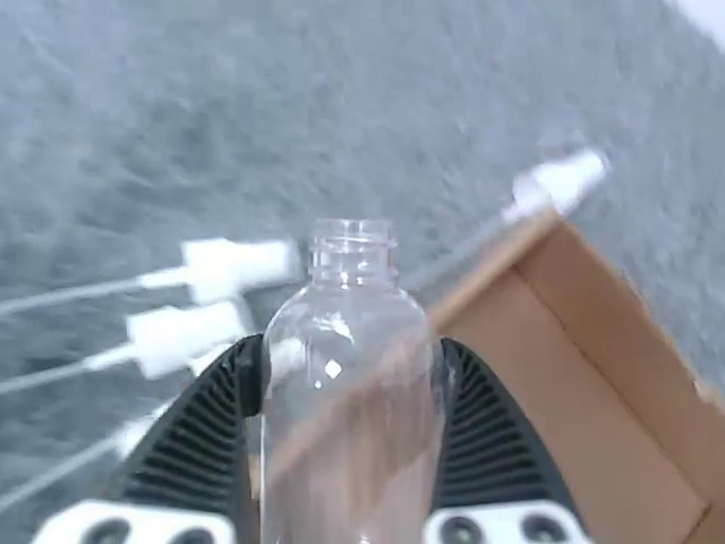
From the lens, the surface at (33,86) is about 218 millimeters away.
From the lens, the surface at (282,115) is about 236 millimeters away.
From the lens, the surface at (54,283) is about 202 millimeters away.
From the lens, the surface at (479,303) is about 251 millimeters away.
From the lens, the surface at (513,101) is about 264 millimeters away.
